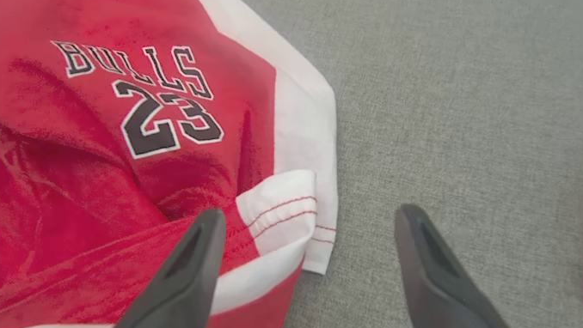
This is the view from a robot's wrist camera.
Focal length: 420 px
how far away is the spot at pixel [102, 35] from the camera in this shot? 182 mm
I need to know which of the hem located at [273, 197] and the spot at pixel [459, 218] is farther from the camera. The spot at pixel [459, 218]
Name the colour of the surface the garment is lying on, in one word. Grey
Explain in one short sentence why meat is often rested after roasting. Resting helps the meat hold on to its juices when it is cut.
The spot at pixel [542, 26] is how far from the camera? 217 mm
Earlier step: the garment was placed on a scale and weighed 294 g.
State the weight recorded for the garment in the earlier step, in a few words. 294 g
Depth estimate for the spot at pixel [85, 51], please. 164 mm
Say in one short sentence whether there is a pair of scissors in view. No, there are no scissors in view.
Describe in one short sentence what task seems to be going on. The gripper seems to be handling a piece of clothing, perhaps to fold or straighten it.
